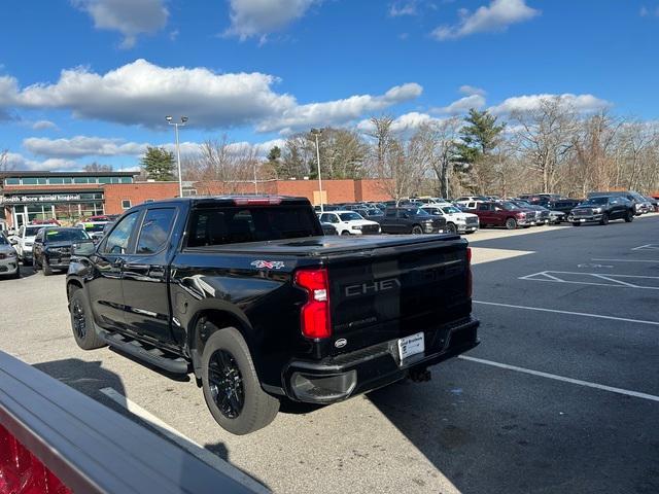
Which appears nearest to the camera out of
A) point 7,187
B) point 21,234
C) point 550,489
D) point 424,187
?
point 550,489

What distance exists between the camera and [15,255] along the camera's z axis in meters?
16.3

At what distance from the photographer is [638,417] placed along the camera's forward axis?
414cm

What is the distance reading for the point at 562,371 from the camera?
17.6ft

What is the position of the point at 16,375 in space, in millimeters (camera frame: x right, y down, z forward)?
(-1431, 587, 2311)

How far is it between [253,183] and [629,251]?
43.5 metres

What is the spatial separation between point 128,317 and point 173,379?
0.84 metres

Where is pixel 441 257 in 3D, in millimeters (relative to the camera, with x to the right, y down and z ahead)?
(966, 93, 4363)

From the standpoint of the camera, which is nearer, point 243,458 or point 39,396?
point 39,396

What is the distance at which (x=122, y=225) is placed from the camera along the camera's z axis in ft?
19.6

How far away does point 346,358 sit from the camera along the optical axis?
3564 millimetres

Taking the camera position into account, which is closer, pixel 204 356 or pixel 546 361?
pixel 204 356

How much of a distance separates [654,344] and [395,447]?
13.8 feet

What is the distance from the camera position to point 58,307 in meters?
10.6

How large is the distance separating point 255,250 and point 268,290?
53 centimetres

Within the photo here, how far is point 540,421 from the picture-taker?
4.16m

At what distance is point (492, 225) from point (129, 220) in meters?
31.0

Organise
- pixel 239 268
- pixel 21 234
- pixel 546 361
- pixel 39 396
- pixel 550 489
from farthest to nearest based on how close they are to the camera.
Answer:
1. pixel 21 234
2. pixel 546 361
3. pixel 239 268
4. pixel 550 489
5. pixel 39 396

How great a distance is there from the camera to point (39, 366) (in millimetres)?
6184

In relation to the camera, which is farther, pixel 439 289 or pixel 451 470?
pixel 439 289

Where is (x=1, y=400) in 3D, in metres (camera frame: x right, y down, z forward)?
(-1.25, 0.59, 1.92)

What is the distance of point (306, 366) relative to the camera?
3453 millimetres

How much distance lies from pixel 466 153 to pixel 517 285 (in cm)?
7050
